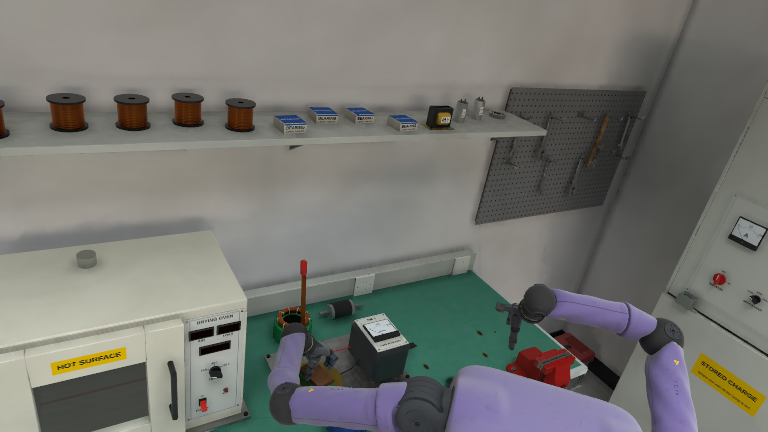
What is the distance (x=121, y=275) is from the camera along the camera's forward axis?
1.28 m

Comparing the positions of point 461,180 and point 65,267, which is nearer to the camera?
point 65,267

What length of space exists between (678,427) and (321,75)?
4.276 feet

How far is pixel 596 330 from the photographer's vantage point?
3024 millimetres

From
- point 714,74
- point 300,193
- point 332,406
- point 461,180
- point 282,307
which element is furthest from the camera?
point 714,74

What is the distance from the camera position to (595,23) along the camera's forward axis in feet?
6.96

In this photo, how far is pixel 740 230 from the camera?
1820 mm

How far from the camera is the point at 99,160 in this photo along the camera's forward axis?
139.8cm

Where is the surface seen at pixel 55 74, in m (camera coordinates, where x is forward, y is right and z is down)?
(1.256, -0.802, -0.346)

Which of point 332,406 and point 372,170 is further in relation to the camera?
point 372,170

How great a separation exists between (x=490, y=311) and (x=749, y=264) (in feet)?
3.05

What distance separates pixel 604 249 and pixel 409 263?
1369 millimetres

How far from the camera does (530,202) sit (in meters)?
2.43

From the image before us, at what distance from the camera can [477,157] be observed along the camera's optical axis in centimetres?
213.7

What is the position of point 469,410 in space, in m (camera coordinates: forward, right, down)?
(0.987, 0.164, 0.374)

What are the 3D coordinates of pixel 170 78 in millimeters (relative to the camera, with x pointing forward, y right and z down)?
(1393, -578, -372)

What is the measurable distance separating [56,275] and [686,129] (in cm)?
261.4

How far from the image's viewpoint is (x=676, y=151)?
8.258ft

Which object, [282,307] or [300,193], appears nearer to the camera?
[300,193]

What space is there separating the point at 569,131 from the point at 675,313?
88.1 cm

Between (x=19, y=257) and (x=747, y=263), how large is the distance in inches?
88.95

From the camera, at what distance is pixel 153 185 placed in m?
1.50

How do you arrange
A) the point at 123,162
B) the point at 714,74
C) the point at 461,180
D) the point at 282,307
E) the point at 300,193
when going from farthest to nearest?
the point at 714,74
the point at 461,180
the point at 282,307
the point at 300,193
the point at 123,162
